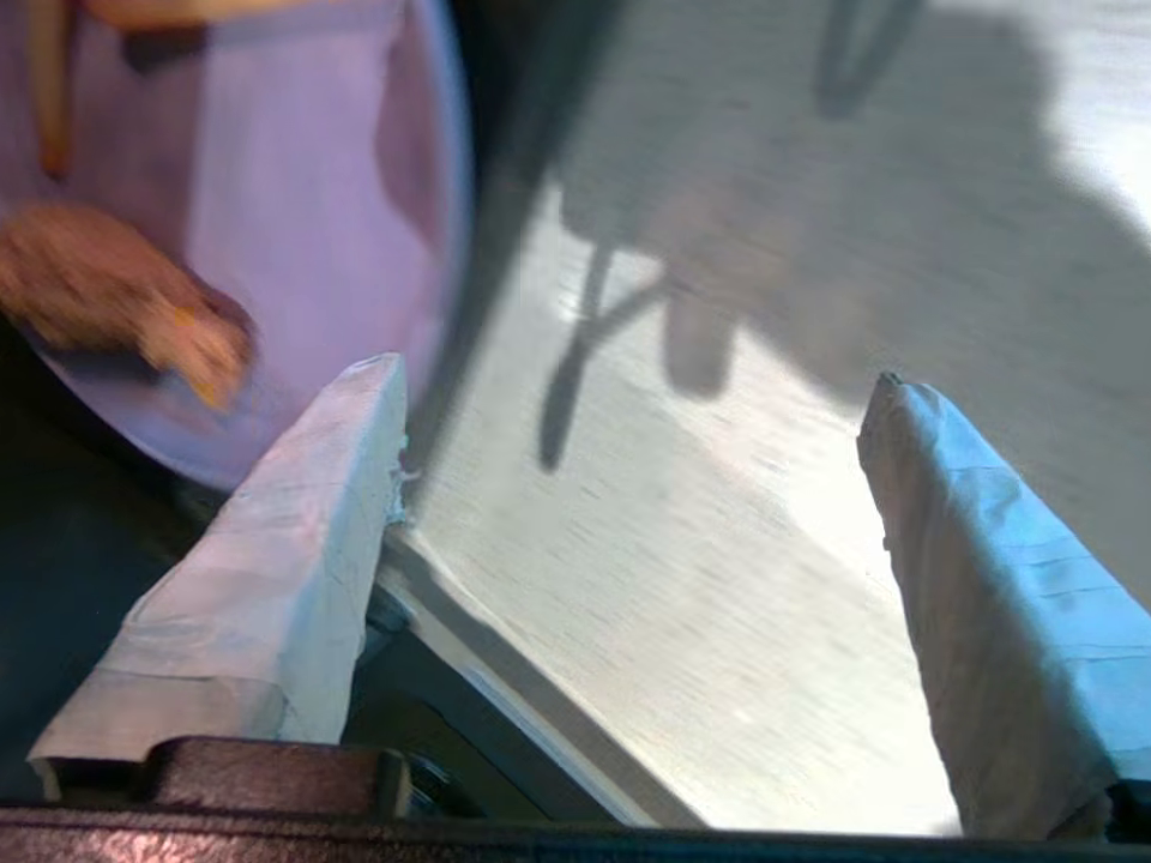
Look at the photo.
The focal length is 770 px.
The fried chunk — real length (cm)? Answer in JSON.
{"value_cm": 8.1}

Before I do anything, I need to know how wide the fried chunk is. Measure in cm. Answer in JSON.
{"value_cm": 3.7}

